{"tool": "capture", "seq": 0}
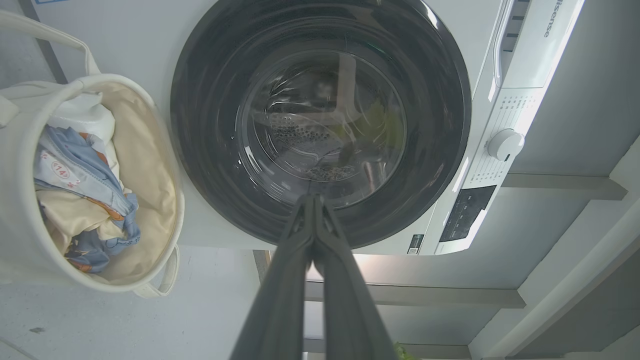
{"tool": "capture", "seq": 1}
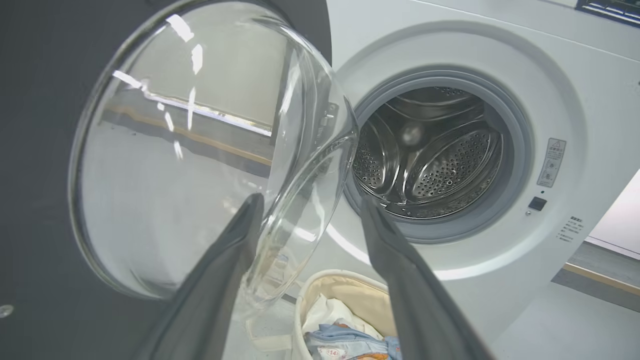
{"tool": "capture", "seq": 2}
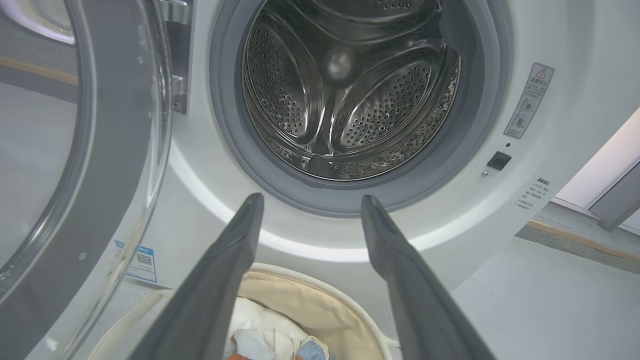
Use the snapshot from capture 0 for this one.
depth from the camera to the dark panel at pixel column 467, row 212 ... 514 millimeters.
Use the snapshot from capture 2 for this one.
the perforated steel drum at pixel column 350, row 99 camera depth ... 614 millimeters.
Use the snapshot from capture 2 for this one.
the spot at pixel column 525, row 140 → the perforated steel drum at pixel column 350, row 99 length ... 395 millimeters.
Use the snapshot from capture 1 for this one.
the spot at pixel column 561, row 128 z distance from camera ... 365 millimeters.
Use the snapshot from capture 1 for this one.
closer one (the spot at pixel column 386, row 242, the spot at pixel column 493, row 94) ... The spot at pixel column 386, row 242.
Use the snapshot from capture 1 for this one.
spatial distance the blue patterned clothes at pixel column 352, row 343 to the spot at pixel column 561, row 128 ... 474 millimeters.
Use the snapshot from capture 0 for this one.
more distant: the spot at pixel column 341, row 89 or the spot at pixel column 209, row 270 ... The spot at pixel column 209, row 270.
